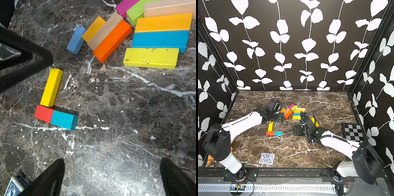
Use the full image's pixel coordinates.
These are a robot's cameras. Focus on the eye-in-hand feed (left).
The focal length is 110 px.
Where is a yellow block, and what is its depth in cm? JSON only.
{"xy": [52, 87], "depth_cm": 26.8}
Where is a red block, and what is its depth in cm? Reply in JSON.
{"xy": [43, 113], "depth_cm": 26.1}
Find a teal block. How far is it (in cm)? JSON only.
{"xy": [63, 119], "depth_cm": 23.4}
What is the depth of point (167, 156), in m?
0.17
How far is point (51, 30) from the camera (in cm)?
34.3
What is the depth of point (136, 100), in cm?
20.0
